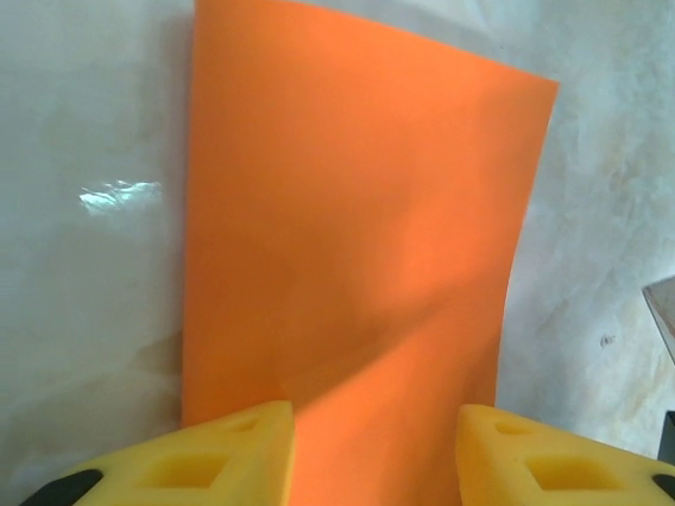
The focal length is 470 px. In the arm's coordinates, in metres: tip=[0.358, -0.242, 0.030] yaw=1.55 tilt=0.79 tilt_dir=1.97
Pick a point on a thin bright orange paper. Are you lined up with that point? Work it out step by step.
Thin bright orange paper: pixel (365, 152)
Where the gripper would land if lowered straight down: (344, 406)
Error right in the picture ~ 0.003 m
Error up in the picture ~ 0.054 m
Picture right, in the arm's axes = (cos(yaw), sin(yaw)) = (cos(1.55), sin(1.55)) = (0.021, 1.000)
Picture up, in the arm's axes = (-sin(yaw), cos(yaw)) = (-1.000, 0.021)
Move = error right * picture right + error up * picture up = 0.003 * (0.021, 1.000) + 0.054 * (-1.000, 0.021) = (-0.054, 0.004) m
Target = tip + move = (0.358, -0.242) + (-0.054, 0.004) = (0.304, -0.238) m
Distance to move = sqrt((-0.054)**2 + 0.004**2) = 0.054 m
Lined up (within 0.02 m)? 0.054 >= 0.02, so no
